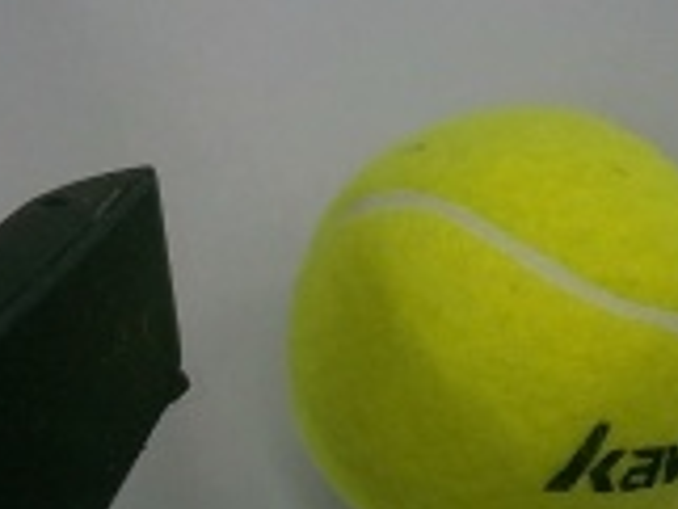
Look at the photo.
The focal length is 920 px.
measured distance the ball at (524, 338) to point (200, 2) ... 12.9 cm
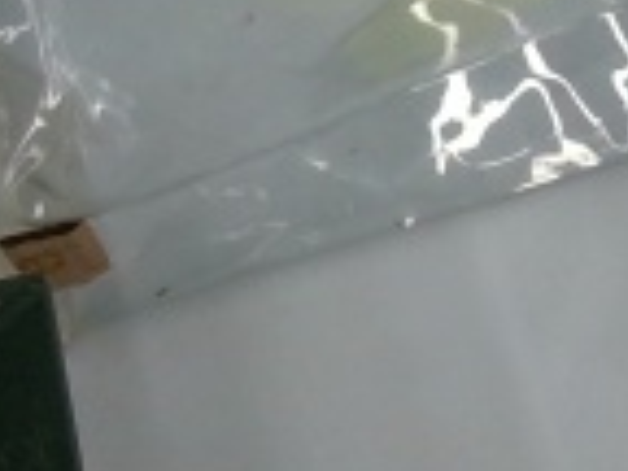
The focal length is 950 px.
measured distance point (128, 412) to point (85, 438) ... 1.3 cm
